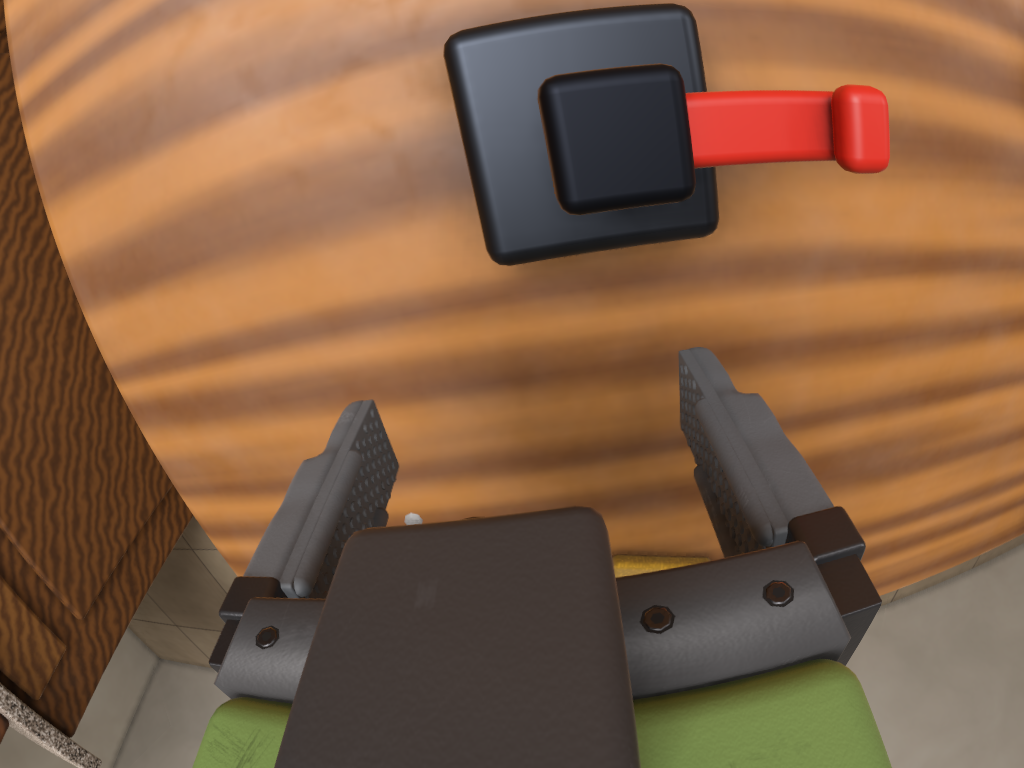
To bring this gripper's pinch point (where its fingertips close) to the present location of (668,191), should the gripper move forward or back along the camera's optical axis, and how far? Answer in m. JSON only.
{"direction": "back", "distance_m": 0.045}

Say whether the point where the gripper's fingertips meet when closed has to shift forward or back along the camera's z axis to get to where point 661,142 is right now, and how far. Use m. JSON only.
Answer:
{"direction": "back", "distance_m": 0.051}

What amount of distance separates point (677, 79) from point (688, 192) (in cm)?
2.8

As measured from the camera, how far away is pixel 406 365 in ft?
0.789

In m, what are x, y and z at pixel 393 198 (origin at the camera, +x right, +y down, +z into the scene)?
(-0.050, -0.079, 0.200)

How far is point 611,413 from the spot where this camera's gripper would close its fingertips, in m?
0.105

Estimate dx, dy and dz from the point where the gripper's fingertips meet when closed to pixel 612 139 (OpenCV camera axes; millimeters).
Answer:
(18, -66, -51)

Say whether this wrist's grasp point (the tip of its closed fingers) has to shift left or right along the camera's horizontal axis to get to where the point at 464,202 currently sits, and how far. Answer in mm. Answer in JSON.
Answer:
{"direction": "left", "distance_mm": 25}

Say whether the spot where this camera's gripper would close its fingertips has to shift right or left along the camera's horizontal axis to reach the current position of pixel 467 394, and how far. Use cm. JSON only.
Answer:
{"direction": "left", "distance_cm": 2.7}

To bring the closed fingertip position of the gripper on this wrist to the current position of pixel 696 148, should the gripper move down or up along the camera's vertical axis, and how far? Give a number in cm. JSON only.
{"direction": "up", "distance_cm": 6.7}

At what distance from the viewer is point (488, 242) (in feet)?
0.584

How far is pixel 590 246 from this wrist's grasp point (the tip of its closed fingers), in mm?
65

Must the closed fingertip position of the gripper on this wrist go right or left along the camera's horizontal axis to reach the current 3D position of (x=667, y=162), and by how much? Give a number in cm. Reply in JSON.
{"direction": "right", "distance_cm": 3.2}

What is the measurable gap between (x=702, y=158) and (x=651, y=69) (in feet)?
0.085

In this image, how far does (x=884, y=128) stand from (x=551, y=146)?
0.087 metres

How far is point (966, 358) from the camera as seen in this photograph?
0.229 meters

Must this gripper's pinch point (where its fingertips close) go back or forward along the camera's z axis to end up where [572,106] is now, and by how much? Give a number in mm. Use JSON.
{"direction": "back", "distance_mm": 55}

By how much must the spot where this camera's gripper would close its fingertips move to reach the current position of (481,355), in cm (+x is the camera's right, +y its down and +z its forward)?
(-2.0, -2.2, 7.9)

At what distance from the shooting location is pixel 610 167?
0.362 ft

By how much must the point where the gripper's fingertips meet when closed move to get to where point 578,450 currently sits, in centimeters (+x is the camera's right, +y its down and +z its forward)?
(3.0, 2.6, 10.6)
